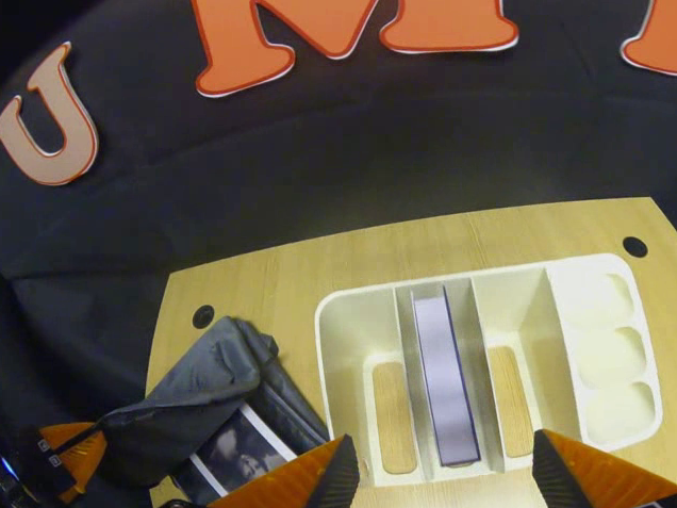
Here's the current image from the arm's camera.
[request] Length of the straight line joining the spot at (295, 426) and the spot at (292, 350) (mm)?
[reply] 143
[request] Length of the straight line joining the spot at (273, 364) and the spot at (334, 249) (mm)?
[reply] 264
[request] Length of the straight line joining the spot at (353, 347) and the spot at (552, 453) (mm)?
[reply] 344
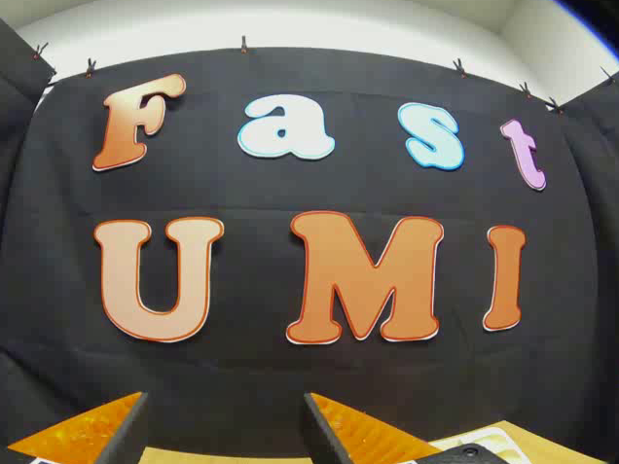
[request] Length of the straight line joining the spot at (177, 343) and the spot at (38, 372) (mm)?
[reply] 407
[request] Length of the straight line joining the spot at (1, 292) and the spot at (219, 386) (mm)?
[reply] 633
[request] Length of the straight line joining the spot at (305, 456) and the spot at (401, 281) (mm)?
[reply] 562
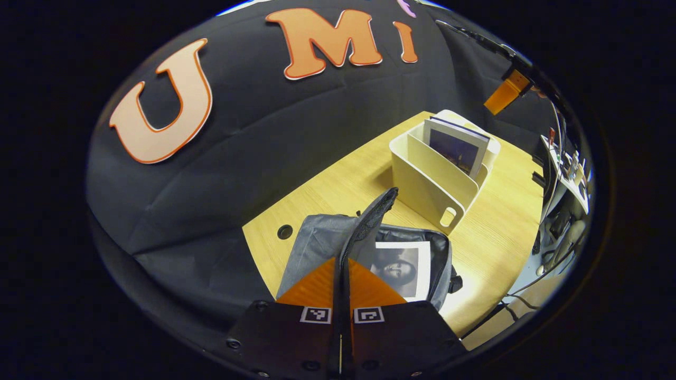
[request] Length of the straight line joining the schoolbag at (322, 243) and the spot at (439, 304) (mm)?
[reply] 333
[request] Length of the straight line joining the spot at (255, 165) and the spot at (232, 87) (mm)?
[reply] 251
[request] Length of the straight line joining the spot at (293, 275) and the spot at (296, 167) (mm)?
[reply] 369
